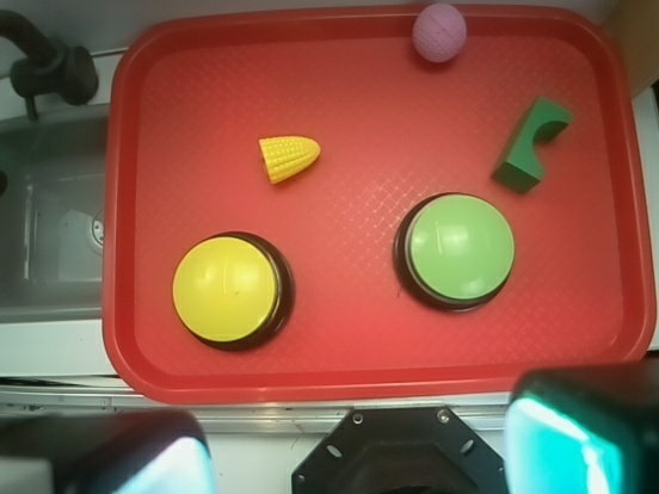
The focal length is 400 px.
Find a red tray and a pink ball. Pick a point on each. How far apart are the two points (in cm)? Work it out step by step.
Red tray: pixel (133, 346), depth ≈ 29.9 cm
Pink ball: pixel (438, 31), depth ≈ 28.9 cm
Difference across the image ≈ 33.7 cm
Depth difference = 29.9 - 28.9 = 1.0 cm
Distance = √(difference across the image² + depth difference²) = √(33.7² + 1.0²) = 33.7 cm
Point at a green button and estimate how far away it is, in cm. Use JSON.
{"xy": [456, 251], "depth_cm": 27.9}
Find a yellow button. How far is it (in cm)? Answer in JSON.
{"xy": [229, 290], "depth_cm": 26.6}
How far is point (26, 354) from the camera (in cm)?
31.0
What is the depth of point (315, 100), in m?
0.320
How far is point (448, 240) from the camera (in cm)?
27.9
